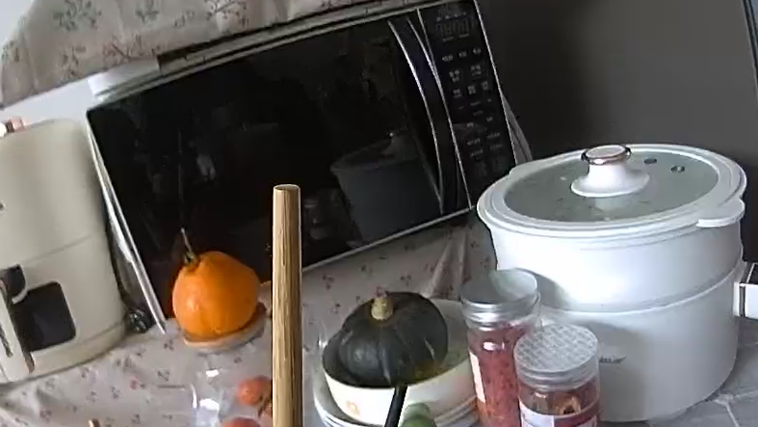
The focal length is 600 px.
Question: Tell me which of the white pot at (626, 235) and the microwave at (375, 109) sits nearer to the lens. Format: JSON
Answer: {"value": "white pot"}

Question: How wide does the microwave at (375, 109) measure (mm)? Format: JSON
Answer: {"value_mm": 258}

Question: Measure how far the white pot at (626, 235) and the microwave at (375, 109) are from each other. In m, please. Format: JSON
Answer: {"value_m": 0.34}

